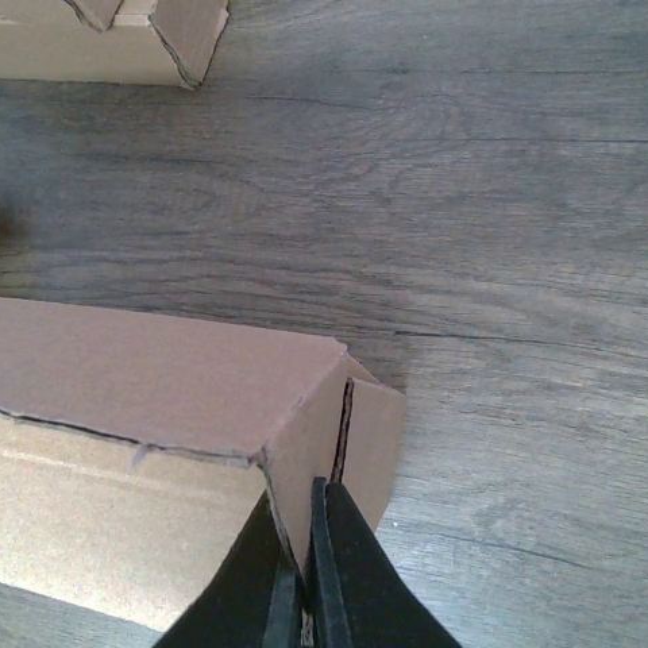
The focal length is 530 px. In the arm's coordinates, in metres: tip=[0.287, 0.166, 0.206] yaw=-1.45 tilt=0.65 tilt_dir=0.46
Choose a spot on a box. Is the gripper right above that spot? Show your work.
Box: pixel (158, 43)
Spot straight below the gripper: (394, 449)
Gap right in the image ≈ -0.122 m
Gap up in the image ≈ 0.228 m
Image right, in the arm's axes = (cos(yaw), sin(yaw)) = (cos(-1.45), sin(-1.45)) = (0.121, -0.993)
Image up, in the arm's axes = (-sin(yaw), cos(yaw)) = (0.993, 0.121)
Move = gap right × image right + gap up × image up = -0.122 × (0.121, -0.993) + 0.228 × (0.993, 0.121) = (0.212, 0.149) m
Goal = tip + move = (0.287, 0.166) + (0.212, 0.149) = (0.499, 0.315) m
Length of the move = √(0.212² + 0.149²) = 0.259 m
Lined up (within 0.02 m)? 0.259 ≥ 0.02, so no
